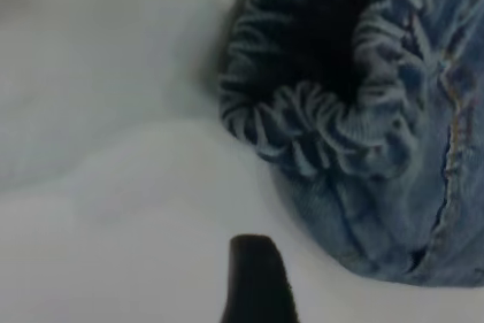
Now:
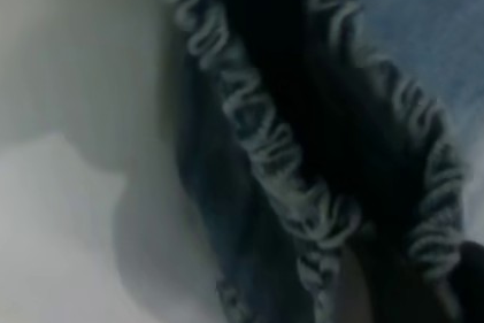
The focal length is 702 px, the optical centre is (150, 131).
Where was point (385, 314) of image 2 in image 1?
on the gripper
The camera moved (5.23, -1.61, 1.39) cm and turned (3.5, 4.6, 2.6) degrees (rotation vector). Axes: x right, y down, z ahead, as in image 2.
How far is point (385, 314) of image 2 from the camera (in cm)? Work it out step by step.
Match in image 1: it moves with the camera, so can't triangulate
Depth by eye ≈ 9.9 cm
